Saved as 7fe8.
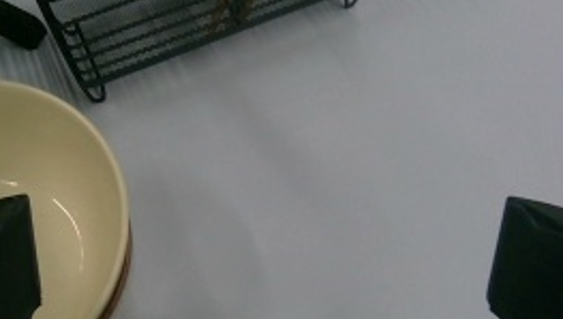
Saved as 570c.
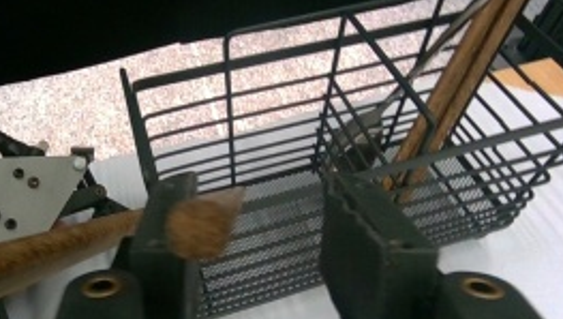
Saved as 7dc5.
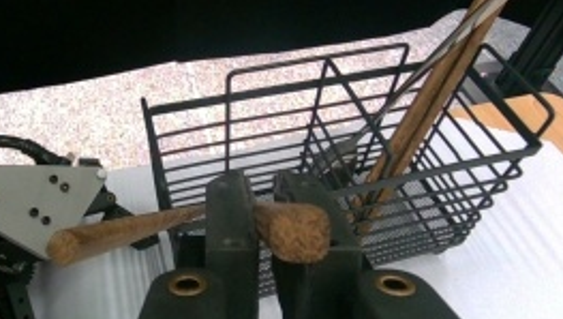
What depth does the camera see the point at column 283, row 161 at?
0.397 metres

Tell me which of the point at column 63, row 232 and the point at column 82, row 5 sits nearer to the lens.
the point at column 63, row 232

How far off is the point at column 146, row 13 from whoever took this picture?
1.037 metres

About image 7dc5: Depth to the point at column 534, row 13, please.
1.403 metres

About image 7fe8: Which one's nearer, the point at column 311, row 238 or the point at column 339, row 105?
the point at column 311, row 238

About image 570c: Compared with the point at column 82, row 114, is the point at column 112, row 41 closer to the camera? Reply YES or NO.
YES

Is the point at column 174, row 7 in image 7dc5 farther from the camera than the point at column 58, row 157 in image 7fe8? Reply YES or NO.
YES

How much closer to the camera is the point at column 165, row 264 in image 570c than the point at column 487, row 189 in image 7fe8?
0.220 metres

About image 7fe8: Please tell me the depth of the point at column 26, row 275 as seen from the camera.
0.074 metres

